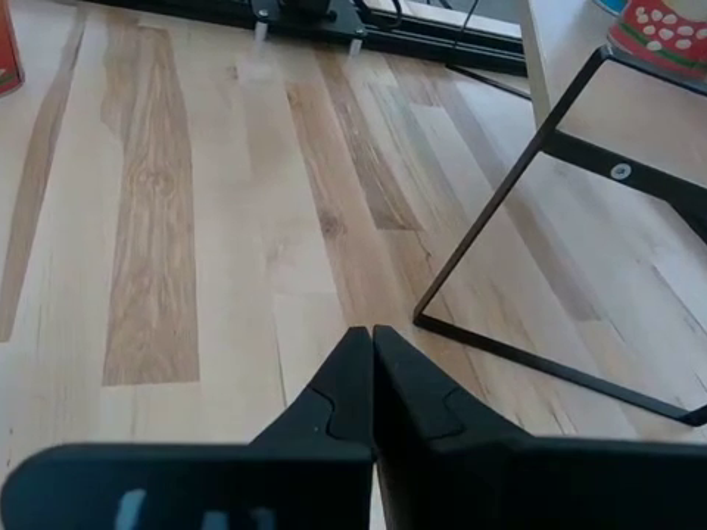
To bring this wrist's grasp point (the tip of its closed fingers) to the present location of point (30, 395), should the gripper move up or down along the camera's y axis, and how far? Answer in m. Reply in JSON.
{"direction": "down", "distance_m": 0.041}

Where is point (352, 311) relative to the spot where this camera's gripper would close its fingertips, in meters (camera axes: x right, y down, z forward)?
(-0.003, 0.010, 0.193)

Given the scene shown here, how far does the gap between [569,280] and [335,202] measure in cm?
19.6

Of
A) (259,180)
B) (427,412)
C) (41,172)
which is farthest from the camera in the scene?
(259,180)

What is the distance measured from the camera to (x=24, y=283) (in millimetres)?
243

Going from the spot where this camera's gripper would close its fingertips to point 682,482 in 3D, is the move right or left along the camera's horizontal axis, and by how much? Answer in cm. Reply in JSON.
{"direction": "right", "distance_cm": 2.1}

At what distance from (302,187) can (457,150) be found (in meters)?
0.182

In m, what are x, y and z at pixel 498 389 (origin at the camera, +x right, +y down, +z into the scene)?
(0.088, 0.076, 0.300)

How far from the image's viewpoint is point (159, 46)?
43.4 cm

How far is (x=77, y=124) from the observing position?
33.4 cm

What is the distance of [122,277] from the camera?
0.870ft

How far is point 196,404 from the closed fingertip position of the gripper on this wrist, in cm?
15.6

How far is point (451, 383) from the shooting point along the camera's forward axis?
7.7 cm

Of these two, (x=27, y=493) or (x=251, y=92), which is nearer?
(x=27, y=493)

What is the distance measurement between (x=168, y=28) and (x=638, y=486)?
53.0 centimetres

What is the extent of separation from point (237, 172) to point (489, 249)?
205mm

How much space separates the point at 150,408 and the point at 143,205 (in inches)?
5.57

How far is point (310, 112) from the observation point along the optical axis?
1.431 feet

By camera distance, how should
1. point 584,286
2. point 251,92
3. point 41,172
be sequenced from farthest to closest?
1. point 251,92
2. point 584,286
3. point 41,172

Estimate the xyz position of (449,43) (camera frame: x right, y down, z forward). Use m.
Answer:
(0.117, -0.272, 0.597)

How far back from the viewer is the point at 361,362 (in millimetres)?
84

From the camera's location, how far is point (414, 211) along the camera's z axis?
390 millimetres

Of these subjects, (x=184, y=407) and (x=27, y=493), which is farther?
(x=184, y=407)

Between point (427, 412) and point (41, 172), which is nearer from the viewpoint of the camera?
point (427, 412)

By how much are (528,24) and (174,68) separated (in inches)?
11.44

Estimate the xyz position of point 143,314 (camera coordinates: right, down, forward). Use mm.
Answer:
(-116, 27, 255)

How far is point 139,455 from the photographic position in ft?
0.109
